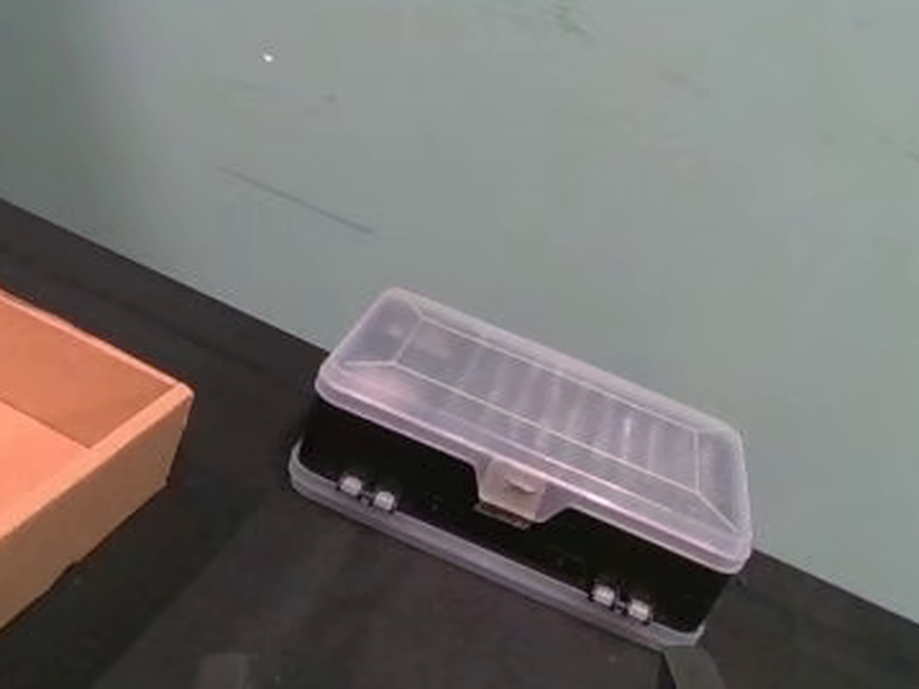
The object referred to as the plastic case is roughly 15.0 cm long.
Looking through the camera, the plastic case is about 33.2 cm away.
